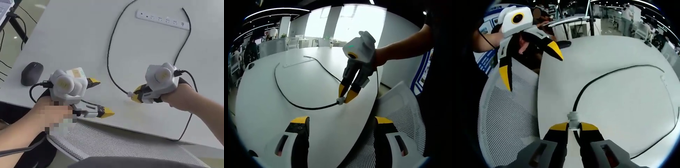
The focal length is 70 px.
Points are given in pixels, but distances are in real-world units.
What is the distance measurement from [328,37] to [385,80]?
10.260ft

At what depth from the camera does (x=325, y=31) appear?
294.6cm

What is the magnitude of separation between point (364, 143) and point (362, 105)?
0.161m

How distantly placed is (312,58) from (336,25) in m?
3.041

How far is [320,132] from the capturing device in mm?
177

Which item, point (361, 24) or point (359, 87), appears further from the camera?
point (361, 24)

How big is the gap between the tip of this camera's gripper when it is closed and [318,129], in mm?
122

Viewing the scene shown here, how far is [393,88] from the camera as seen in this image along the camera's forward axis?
1.000ft

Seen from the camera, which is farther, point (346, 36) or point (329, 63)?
point (346, 36)

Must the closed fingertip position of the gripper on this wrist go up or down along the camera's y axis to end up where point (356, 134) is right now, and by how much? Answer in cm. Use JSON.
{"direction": "down", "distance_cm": 9.9}

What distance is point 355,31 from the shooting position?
2.255 metres

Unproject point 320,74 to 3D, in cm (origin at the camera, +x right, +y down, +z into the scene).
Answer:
(-12.6, -6.2, 43.3)

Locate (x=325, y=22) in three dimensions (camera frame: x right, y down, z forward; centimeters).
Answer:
(-81.9, -315.5, 274.0)

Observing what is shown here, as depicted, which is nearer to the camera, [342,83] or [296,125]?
[296,125]

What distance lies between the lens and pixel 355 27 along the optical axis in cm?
216.1

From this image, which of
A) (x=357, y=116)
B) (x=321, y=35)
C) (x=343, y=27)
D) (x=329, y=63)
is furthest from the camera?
(x=321, y=35)

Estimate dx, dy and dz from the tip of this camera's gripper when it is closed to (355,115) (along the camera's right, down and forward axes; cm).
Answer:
(5.2, 5.4, 14.1)

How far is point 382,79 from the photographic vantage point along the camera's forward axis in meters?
2.301

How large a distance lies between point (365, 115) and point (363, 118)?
0.021m

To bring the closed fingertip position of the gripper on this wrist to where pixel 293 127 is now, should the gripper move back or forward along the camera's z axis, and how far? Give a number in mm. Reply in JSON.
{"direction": "back", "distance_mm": 49}

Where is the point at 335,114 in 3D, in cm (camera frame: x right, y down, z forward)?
(-2.0, 10.2, 24.2)

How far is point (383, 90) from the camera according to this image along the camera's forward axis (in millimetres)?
2050

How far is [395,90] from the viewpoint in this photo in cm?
28.1

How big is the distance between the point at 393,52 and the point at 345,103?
269 mm

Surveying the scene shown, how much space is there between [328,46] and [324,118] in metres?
1.667

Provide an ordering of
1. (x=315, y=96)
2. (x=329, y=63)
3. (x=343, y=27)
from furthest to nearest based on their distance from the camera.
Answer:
(x=343, y=27)
(x=329, y=63)
(x=315, y=96)

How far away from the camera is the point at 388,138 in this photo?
0.049 metres
